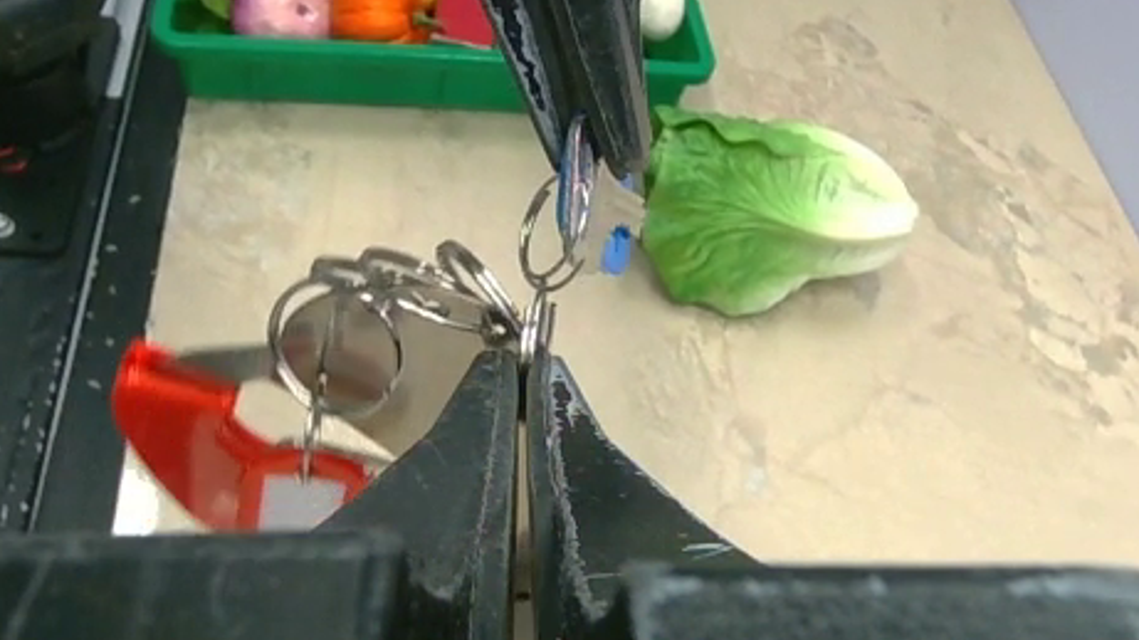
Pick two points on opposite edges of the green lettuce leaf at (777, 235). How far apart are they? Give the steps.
Actual span ≈ 11.5 cm
Edge pixels: (769, 307), (790, 123)
Apparent span = √((790 - 769)² + (307 - 123)²) = 185 px
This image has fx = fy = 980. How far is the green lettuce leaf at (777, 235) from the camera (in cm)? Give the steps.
Distance = focal length · actual span / apparent span = 980 · 11.5 / 185 = 60.9 cm
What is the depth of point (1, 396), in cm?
50.7
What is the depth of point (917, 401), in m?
0.612
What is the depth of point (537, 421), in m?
0.113
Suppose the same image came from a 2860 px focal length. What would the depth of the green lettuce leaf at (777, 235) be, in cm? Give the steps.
Distance = focal length · actual span / apparent span = 2860 · 11.5 / 185 = 177.8 cm
